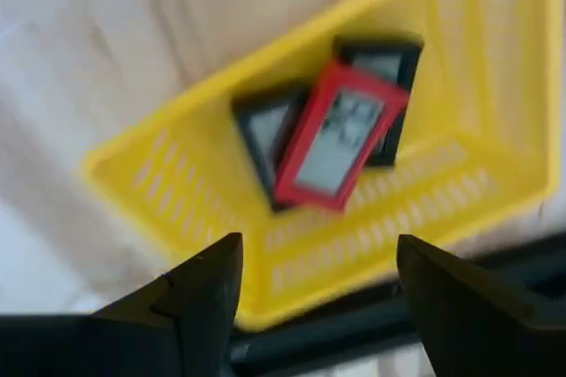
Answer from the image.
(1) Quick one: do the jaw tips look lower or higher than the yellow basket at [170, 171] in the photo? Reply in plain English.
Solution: The jaw tips are lower in the photo.
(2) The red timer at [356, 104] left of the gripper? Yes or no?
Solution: no
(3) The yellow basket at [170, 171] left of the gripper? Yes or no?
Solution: yes
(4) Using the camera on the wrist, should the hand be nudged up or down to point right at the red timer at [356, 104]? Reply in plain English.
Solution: Up, as the camera sees it.
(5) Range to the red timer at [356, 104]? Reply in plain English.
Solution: Maybe 13.8 cm.
